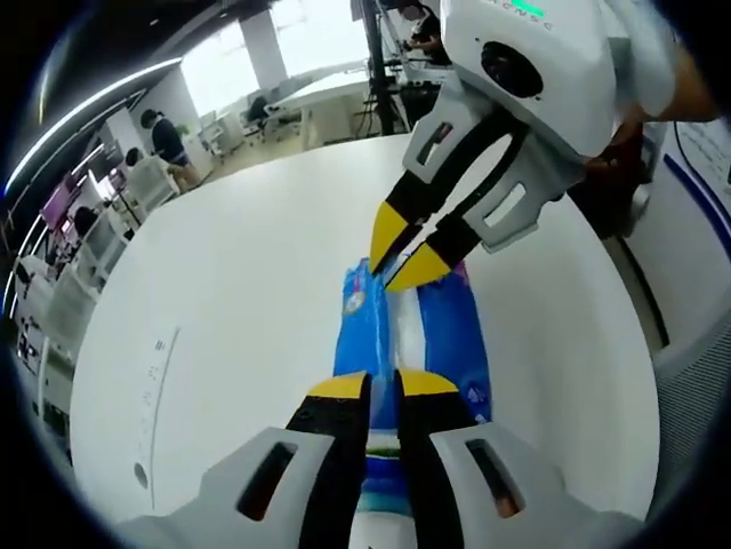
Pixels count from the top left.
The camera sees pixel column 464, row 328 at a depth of 140 millimeters.
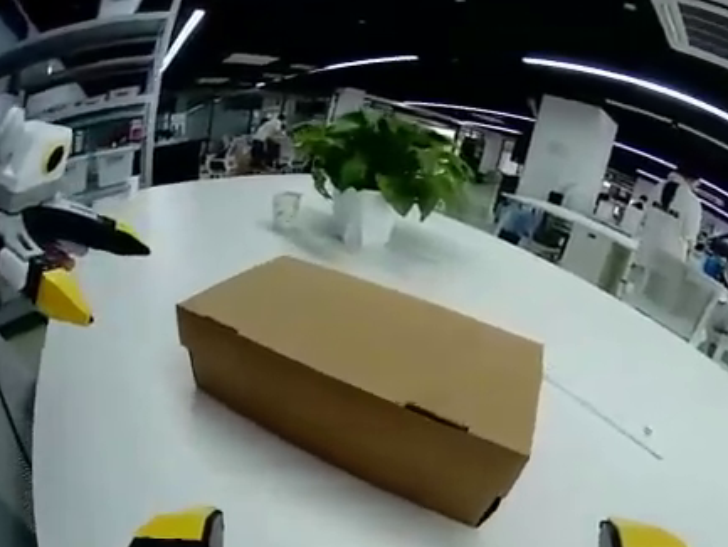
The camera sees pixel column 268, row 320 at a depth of 270 millimeters.
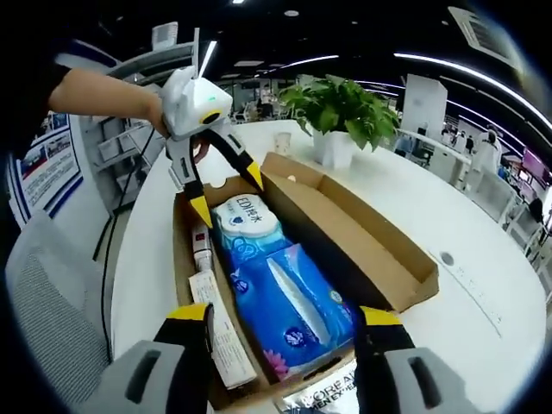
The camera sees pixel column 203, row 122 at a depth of 166 millimeters.
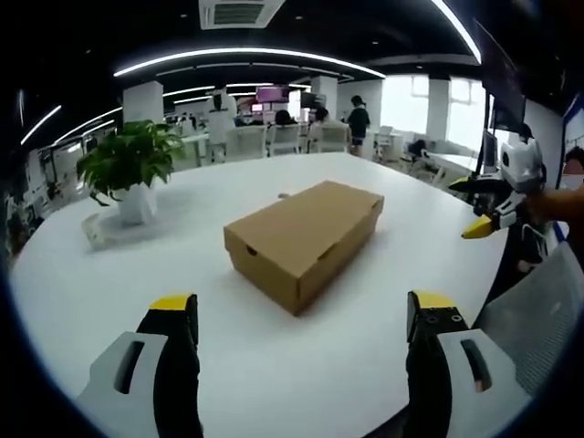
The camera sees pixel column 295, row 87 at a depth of 6364 millimeters.
